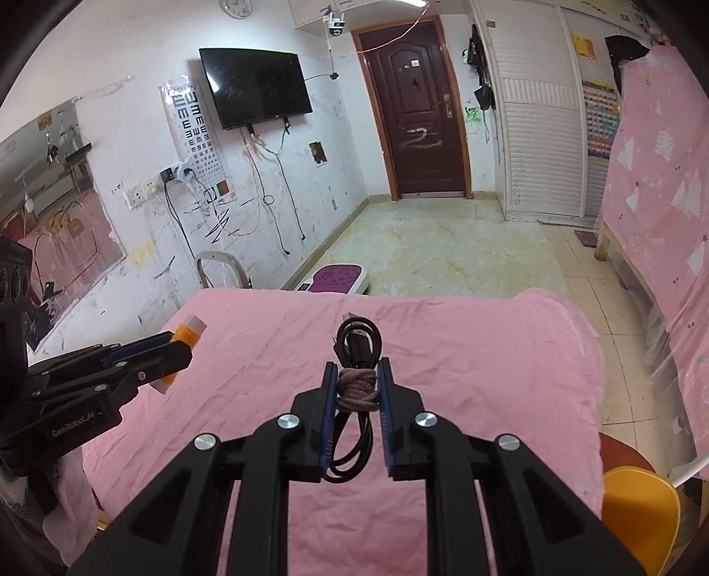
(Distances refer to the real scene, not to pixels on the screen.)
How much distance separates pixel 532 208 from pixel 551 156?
1.691 ft

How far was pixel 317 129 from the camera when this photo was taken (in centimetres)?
195.6

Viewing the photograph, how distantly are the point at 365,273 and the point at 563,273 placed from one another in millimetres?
1286

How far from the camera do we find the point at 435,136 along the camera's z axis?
7.599ft

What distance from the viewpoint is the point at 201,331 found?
0.160m

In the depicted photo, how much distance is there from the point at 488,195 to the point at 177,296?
9.372ft

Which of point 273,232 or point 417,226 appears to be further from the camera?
point 417,226

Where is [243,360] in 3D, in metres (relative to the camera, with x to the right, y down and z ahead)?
(-0.127, 0.066, 0.287)

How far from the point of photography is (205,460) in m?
0.058

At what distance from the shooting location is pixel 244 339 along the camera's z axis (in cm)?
31.5

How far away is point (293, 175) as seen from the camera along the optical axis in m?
1.748

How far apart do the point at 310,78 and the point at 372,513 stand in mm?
2627

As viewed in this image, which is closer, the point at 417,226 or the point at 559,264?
the point at 559,264

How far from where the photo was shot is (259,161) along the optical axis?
1.424 m

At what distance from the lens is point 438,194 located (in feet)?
8.901

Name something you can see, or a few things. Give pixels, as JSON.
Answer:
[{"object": "knotted black cable", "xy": [356, 354]}]

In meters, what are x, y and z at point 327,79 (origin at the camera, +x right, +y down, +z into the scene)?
(-0.271, -2.134, 1.962)

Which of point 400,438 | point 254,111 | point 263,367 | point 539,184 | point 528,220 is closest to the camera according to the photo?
point 400,438
